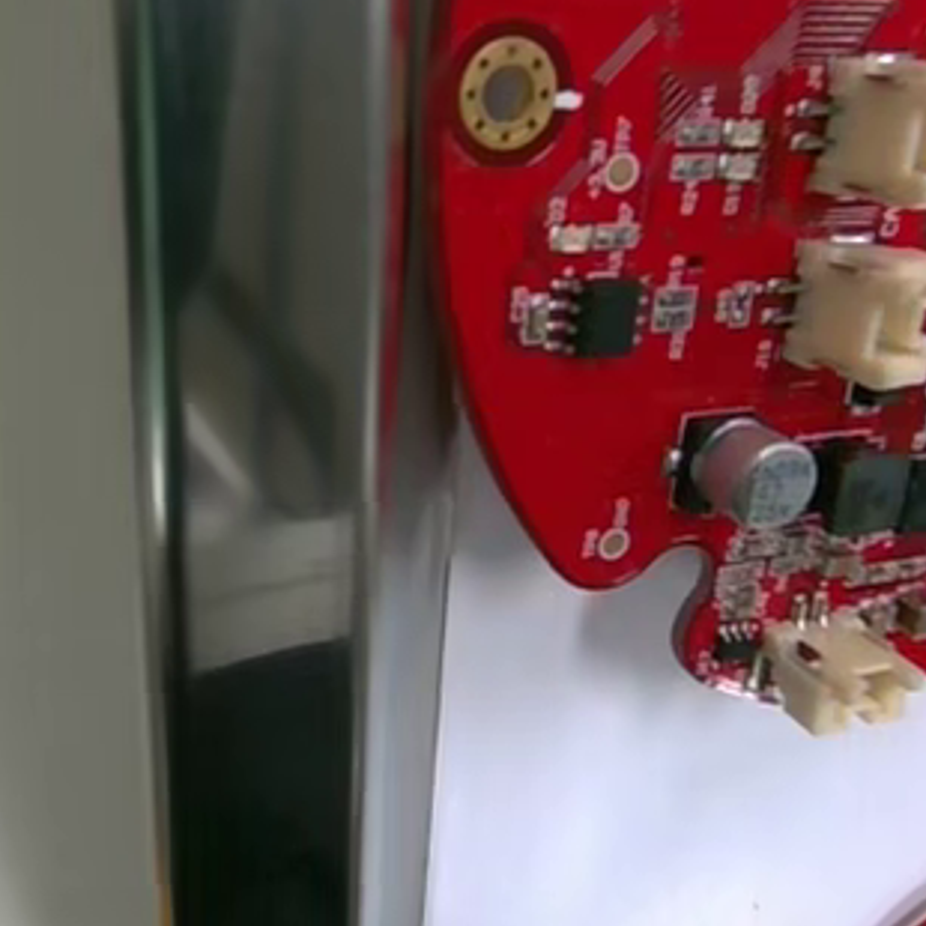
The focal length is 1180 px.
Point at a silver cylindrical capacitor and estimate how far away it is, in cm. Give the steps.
Pixel: (748, 473)
Opposite edges: (701, 449), (807, 502)
Size in pixels = √((807 − 701)² + (502 − 449)²) = 119 px
Physical size ≈ 1.1 cm
Distance = focal length × physical size ÷ size in pixels = 1180 × 1.1 ÷ 119 = 10.9 cm
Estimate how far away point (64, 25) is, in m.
0.096
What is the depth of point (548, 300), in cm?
9.9
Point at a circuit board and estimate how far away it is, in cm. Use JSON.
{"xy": [730, 106], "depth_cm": 9.6}
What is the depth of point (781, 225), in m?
0.101
